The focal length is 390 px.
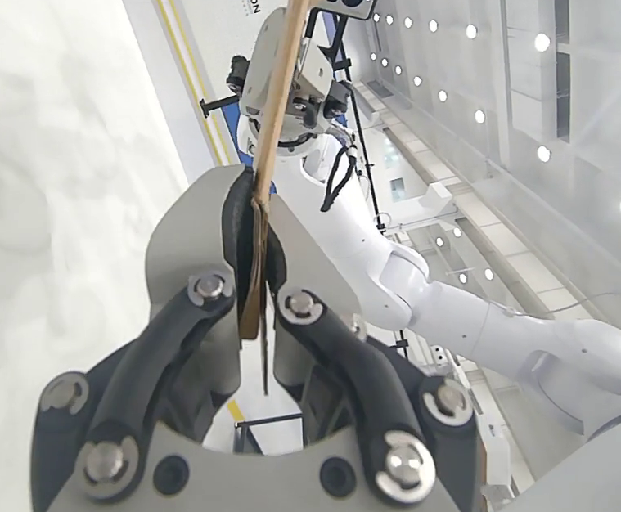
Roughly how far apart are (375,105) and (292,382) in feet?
25.714

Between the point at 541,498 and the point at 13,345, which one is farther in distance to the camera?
the point at 541,498

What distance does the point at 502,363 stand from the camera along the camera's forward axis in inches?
23.10

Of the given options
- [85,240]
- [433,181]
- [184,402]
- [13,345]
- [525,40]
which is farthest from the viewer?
[433,181]

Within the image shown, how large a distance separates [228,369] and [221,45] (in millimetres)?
3041

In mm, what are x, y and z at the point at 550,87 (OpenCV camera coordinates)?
(2808, -1963, 4620)

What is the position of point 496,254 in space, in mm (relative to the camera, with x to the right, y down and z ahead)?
(2546, -33, 5761)

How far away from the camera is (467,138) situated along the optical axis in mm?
6369

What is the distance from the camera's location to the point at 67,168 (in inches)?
12.40

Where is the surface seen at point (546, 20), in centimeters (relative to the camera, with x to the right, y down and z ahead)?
(267.5, -262.7, 429.8)

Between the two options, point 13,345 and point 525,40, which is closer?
point 13,345

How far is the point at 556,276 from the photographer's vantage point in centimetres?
532.2

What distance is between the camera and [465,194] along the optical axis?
6.435 m

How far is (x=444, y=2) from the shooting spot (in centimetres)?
565.2

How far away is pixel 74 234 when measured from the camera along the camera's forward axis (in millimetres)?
314

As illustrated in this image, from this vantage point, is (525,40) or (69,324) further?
(525,40)

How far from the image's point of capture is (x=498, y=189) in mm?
5922

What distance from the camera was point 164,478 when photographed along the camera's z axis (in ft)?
0.207

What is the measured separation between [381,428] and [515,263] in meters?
6.104

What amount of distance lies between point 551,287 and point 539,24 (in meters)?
3.141

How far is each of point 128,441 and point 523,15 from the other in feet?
19.342

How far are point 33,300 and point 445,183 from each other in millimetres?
6873

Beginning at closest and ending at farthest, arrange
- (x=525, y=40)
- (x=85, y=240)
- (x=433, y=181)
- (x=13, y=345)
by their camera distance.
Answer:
1. (x=13, y=345)
2. (x=85, y=240)
3. (x=525, y=40)
4. (x=433, y=181)
